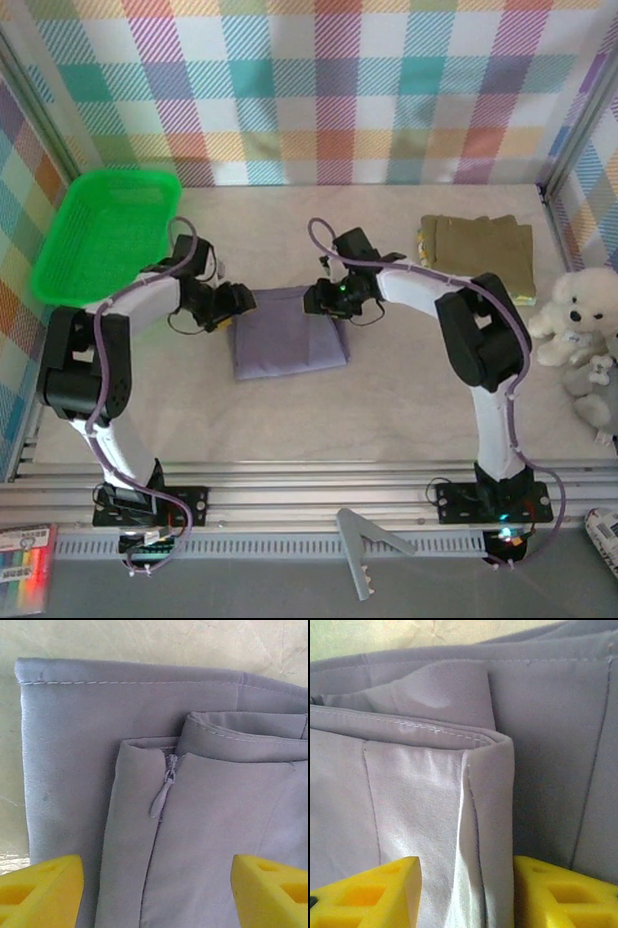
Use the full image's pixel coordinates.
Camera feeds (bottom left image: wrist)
Looking down the gripper's axis, the fingertips are behind the zip @ <162, 792> by 2.8 cm.
Seen from the wrist camera, the zip @ <162, 792> sits off the gripper axis vertically, at 1.5 cm up.
